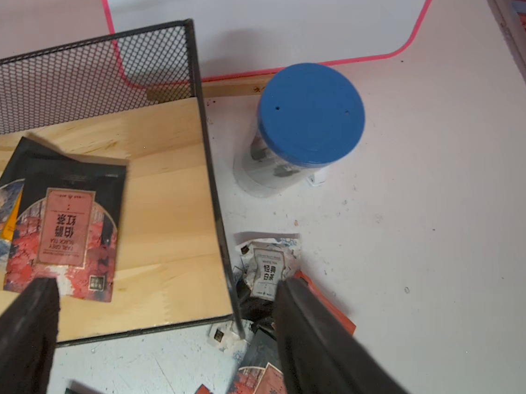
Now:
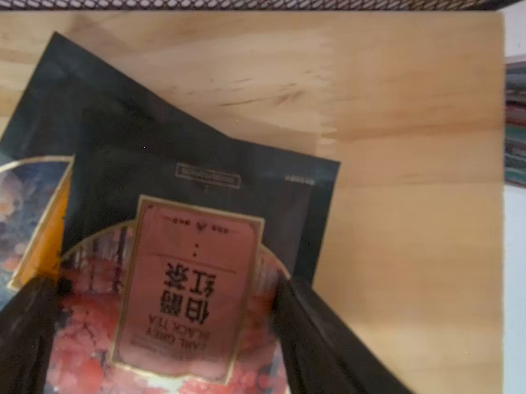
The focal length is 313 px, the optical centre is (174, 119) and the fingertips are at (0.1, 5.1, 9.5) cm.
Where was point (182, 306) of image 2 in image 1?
[63, 231]
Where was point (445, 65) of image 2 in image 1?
[174, 121]
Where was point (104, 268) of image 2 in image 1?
[33, 221]
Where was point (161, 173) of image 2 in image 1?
[56, 178]
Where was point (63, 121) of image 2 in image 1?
[23, 166]
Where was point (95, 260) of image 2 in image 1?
[29, 218]
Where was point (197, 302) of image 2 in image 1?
[69, 228]
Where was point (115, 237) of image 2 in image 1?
[38, 206]
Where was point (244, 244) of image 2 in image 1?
[87, 201]
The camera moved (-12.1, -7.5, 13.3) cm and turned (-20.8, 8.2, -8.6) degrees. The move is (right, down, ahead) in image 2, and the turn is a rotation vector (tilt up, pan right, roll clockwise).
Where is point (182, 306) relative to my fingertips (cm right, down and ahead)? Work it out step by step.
In image 1: (63, 231)
Lens distortion: small
Corrected for the turn = (63, 231) rotated by (20.8, -8.2, 8.6) degrees = (9, 95)
Parallax in y = 95 - 306 = -211 px
Pixels from centre = 95 - 119 = -24 px
Depth = (focal length * move down - pixels from centre * move ahead) / parallax = (313 * (-7.5) - (-24) * 13.3) / (-211) = (-2347.5 - (-319.2)) / (-211) = -2028.3 / (-211) = 9.6 cm
Right of the camera ~ 0.3 cm
Down from the camera ~ 5.4 cm
From the fingertips = (right, down, depth) - fingertips = (0.3, 5.4, 9.6) - (0.1, 5.1, 9.5) = (0.2, 0.3, 0.1) cm
Is that point where the fingertips would close? yes
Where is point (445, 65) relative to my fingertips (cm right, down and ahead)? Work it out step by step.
In image 1: (174, 121)
Lens distortion: small
Corrected for the turn = (174, 121) rotated by (20.8, -8.2, 8.6) degrees = (136, -2)
Parallax in x = 136 - 445 = -309 px
Pixels from centre = 136 - 174 = -38 px
Depth = (focal length * move right - pixels from centre * move ahead) / parallax = (313 * (-12.1) - (-38) * 13.3) / (-309) = (-3787.3 - (-505.4)) / (-309) = -3281.9 / (-309) = 10.6 cm
Right of the camera = (x - centre x) * depth / focal length = (445 - 174) * 10.6 / 313 = 9.2 cm
Down from the camera = (y - centre y) * depth / focal length = (65 - 119) * 10.6 / 313 = -1.8 cm
From the fingertips = (right, down, depth) - fingertips = (9.2, -1.8, 10.6) - (0.1, 5.1, 9.5) = (9.1, -6.9, 1.1) cm
Is that point where the fingertips would close? no
